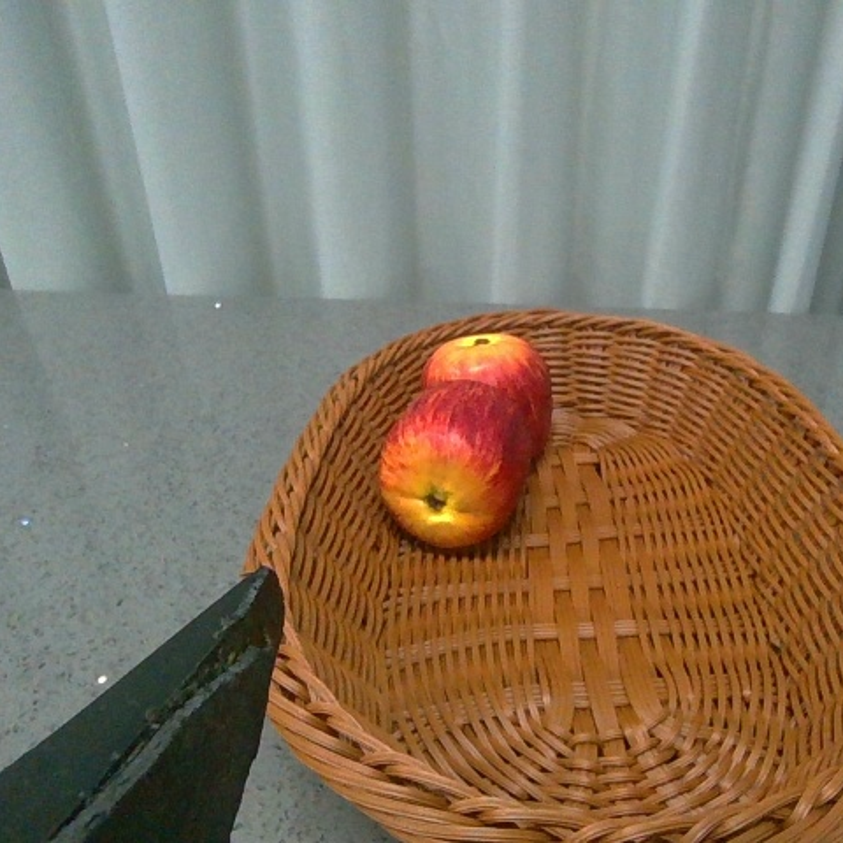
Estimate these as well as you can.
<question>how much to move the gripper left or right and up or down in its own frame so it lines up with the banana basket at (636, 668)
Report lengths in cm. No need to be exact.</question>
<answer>The gripper should go 4 cm right and 14 cm down.</answer>
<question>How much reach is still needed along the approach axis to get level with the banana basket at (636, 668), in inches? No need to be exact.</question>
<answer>It's 4 in.</answer>
